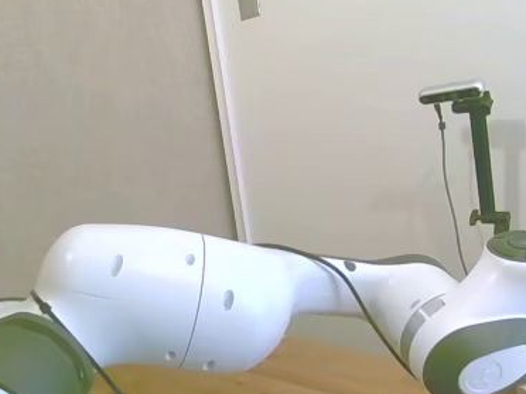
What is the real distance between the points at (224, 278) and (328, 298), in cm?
18.2
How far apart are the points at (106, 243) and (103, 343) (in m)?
0.07
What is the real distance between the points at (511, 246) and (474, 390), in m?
0.13
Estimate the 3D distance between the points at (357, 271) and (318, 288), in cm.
4.7
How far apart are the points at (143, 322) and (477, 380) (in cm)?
29.1
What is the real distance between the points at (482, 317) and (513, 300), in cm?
3.1
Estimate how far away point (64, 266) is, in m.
0.39
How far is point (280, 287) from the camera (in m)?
0.43
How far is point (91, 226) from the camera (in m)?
0.41
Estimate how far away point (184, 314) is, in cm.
39.8
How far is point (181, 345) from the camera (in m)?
0.41
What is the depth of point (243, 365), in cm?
42.9
